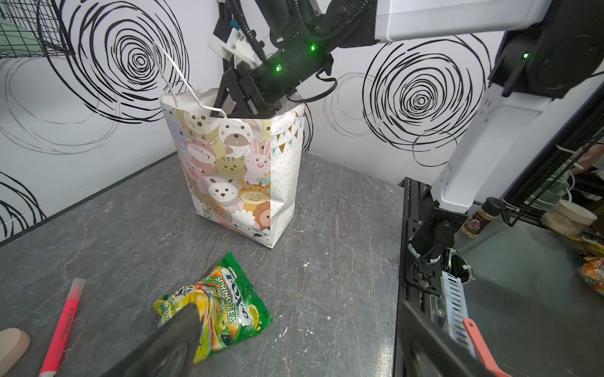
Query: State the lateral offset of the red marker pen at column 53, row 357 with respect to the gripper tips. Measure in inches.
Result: Left: 12.8 in.
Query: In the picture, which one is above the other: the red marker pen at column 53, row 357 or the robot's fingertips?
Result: The robot's fingertips.
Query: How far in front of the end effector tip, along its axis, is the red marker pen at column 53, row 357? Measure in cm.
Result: 9.2 cm.
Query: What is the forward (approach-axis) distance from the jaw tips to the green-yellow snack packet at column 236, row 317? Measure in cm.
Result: 14.3 cm.
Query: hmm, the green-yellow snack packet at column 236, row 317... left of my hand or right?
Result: Left.
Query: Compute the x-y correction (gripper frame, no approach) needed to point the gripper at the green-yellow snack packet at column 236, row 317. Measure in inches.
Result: Left: 3.8 in, down: 8.6 in.
